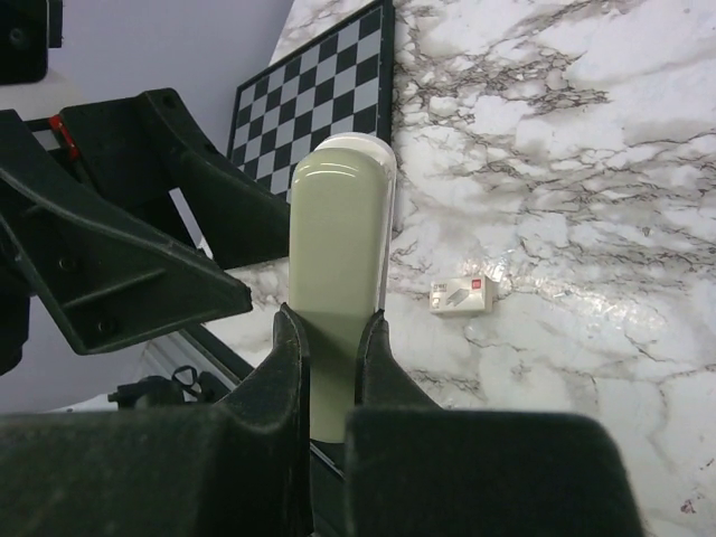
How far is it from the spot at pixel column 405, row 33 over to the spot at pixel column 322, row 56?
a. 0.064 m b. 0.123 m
b
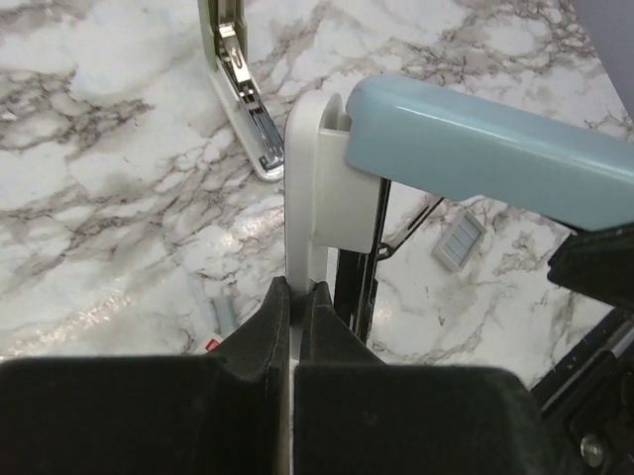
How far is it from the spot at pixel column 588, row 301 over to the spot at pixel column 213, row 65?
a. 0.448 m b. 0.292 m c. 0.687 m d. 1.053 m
a
